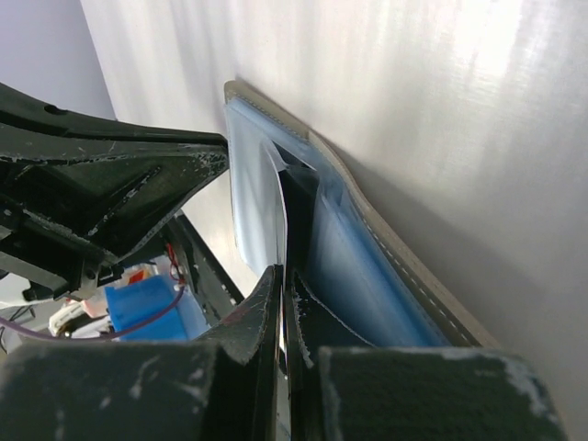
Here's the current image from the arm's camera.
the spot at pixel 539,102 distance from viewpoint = 6.0 cm.
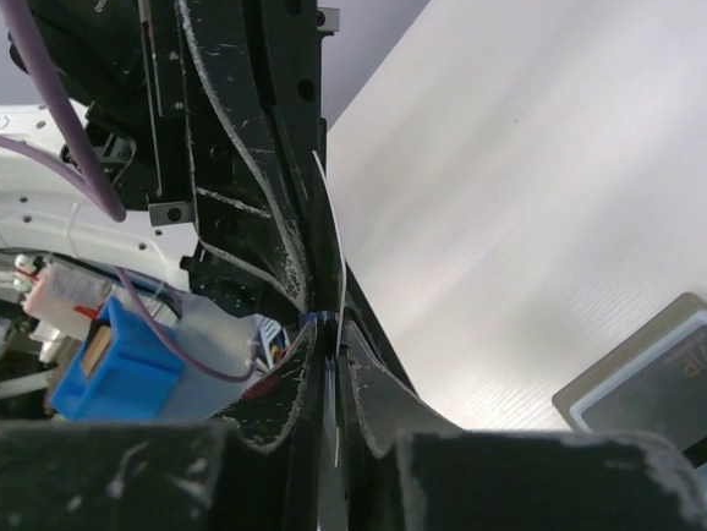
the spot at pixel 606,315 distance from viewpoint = 31.0 cm.
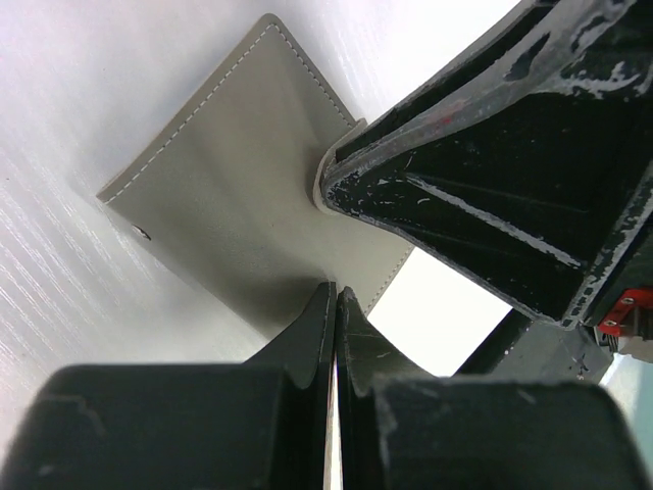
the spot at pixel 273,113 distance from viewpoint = 12.8 cm.
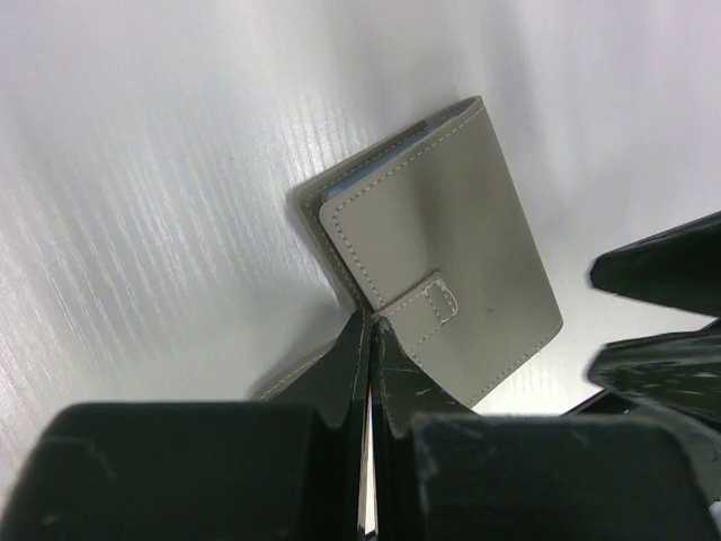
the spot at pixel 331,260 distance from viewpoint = 15.6 cm.
